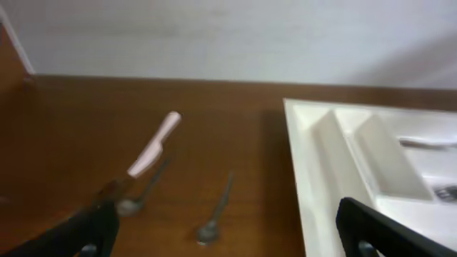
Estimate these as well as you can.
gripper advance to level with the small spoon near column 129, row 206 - 6 inches
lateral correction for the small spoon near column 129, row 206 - left
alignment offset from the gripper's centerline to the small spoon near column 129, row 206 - left 5 inches / down 6 inches
